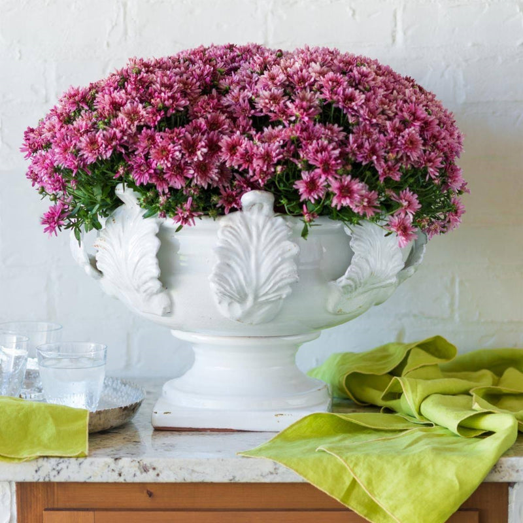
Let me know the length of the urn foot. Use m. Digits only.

0.21

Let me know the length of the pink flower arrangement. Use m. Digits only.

0.50

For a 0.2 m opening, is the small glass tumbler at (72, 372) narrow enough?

Yes

